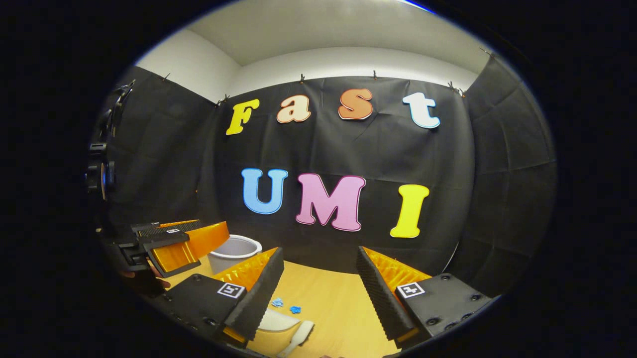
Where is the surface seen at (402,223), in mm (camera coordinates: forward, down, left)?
(669, 218, -400)

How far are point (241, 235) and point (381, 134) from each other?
1.085 metres

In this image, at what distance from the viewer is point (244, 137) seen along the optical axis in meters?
0.965

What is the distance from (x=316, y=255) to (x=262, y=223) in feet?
1.234

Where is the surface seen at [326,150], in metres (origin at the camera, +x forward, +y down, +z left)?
(0.790, -0.187, -0.036)

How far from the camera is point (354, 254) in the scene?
2.366ft

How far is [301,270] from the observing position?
72.3 cm

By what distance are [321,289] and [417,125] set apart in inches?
40.07

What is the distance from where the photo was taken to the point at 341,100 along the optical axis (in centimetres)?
79.6

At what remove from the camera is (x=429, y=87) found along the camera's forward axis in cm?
64.1

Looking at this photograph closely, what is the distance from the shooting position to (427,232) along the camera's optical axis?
0.626 metres

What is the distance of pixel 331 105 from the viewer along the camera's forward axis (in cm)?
81.2

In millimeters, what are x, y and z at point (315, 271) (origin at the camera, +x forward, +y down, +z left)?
(729, 535, 23)

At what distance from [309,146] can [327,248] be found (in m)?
0.612

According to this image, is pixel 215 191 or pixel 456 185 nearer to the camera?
pixel 456 185

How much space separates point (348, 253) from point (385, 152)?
600 millimetres

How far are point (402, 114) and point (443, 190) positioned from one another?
497mm

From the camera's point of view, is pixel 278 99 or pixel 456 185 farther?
pixel 278 99

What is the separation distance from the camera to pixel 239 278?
78 mm

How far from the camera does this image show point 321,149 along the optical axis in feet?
2.620

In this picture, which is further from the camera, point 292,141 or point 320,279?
point 292,141
